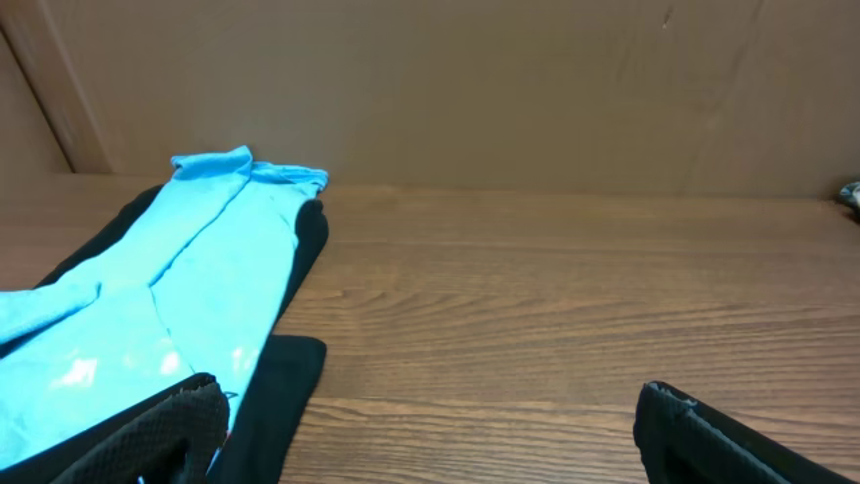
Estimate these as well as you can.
Operator: How far ahead along the tool axis is the light blue garment located at (163, 308) from the TCP, in mm? Tell me briefly.
Robot: Still 217 millimeters.
Operator: Is the black garment located at (249, 463) positioned less than 450 millimeters from the arm's fingertips?
Robot: yes
Operator: How far do I shift left or right to line up with the light blue garment located at (163, 308), in mm? Answer in a sentence.
Robot: It's 214 millimeters left.
